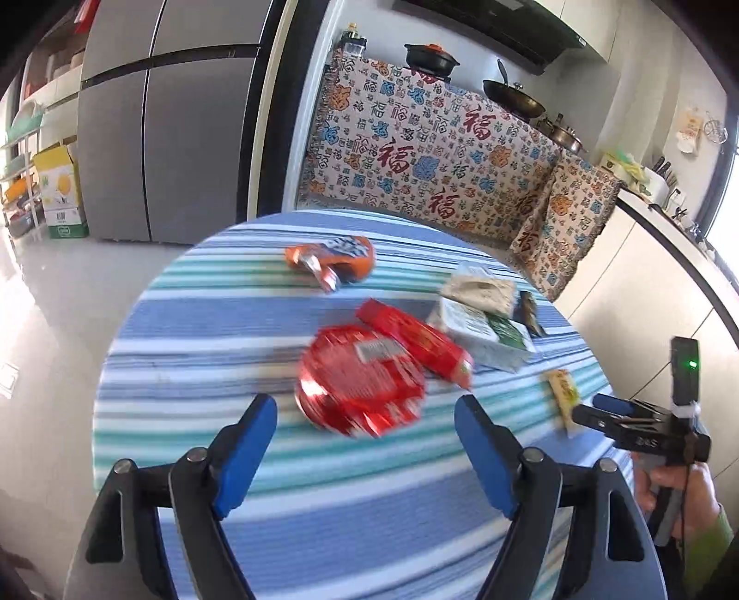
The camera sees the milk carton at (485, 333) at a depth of 26.7 centimetres.
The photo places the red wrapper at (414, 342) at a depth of 25.4 centimetres.
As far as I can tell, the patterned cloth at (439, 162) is 88.6 centimetres from the camera.
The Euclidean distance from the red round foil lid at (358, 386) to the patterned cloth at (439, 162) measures 97.0 centimetres.
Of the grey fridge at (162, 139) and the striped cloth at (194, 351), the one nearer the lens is the striped cloth.
